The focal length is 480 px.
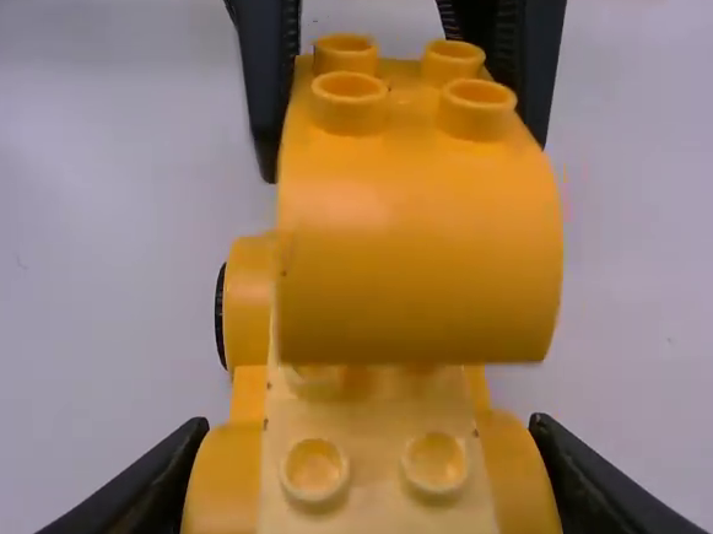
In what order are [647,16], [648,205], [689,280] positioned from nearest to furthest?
[689,280] < [648,205] < [647,16]

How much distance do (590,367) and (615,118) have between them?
0.449ft

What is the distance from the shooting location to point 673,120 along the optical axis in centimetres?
20.8

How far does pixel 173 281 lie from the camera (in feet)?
0.47

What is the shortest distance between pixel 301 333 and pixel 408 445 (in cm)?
2.6

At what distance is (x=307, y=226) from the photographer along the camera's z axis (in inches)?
2.03

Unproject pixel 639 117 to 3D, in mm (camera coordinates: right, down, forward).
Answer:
(127, -67, 210)

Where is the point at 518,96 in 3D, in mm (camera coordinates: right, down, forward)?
(24, -26, 71)

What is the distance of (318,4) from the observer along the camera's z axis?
0.30 m

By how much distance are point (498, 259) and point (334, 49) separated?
43 mm

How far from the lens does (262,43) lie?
0.06m

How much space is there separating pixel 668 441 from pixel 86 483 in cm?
13.1

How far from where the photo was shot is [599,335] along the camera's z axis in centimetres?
13.0

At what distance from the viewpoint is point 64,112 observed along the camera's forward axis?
208 millimetres

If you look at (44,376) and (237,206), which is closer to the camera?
(44,376)

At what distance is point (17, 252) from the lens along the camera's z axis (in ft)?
0.49

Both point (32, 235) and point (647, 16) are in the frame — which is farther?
point (647, 16)

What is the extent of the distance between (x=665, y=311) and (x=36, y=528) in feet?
0.54

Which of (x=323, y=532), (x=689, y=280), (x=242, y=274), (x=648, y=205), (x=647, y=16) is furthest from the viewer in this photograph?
(x=647, y=16)

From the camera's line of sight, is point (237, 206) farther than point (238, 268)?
Yes

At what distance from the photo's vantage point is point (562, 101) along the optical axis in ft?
0.72

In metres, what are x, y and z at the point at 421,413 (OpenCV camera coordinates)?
(0.010, 0.022, 0.074)

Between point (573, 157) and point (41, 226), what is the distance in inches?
7.62
